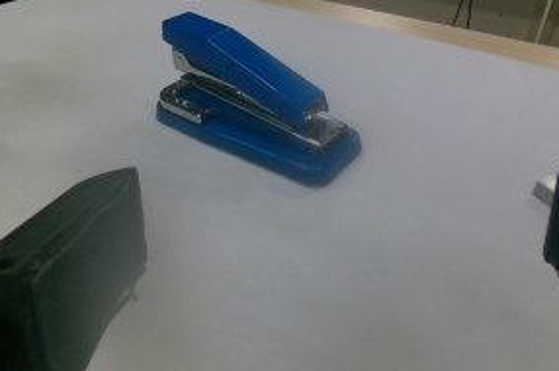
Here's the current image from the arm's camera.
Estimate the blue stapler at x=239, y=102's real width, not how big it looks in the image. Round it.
0.06 meters

